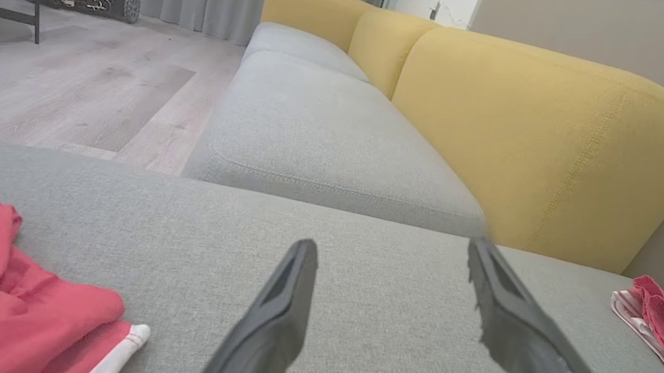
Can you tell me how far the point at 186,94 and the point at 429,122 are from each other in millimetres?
1229

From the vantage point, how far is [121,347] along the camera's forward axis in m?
0.214

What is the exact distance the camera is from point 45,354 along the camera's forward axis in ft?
0.609

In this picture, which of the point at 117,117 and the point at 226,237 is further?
the point at 117,117

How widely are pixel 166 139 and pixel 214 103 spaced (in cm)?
55.1

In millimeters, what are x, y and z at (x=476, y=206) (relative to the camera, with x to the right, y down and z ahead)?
(295, 40, 751)

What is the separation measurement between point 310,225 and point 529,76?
66.2cm

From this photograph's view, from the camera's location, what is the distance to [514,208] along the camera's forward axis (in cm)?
72.9

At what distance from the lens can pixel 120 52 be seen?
7.271ft

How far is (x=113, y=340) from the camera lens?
0.215 meters

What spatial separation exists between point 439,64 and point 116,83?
1.341 m

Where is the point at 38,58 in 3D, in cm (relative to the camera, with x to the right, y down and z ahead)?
(-119.9, -52.3, 175.6)

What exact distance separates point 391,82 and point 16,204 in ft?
5.095

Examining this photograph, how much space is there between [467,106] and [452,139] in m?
0.095

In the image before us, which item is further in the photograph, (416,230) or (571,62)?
(571,62)

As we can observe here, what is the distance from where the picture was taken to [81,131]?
128.4 centimetres

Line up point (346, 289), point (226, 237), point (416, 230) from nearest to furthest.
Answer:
point (346, 289)
point (226, 237)
point (416, 230)

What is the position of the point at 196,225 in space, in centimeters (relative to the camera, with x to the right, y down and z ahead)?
(-12.0, 3.6, 36.3)

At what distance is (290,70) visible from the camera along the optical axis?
1239 mm

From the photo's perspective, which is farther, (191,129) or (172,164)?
(191,129)

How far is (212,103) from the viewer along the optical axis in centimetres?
190.6

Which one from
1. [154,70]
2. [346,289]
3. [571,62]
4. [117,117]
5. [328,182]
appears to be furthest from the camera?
[154,70]

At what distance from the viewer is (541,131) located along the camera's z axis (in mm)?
711
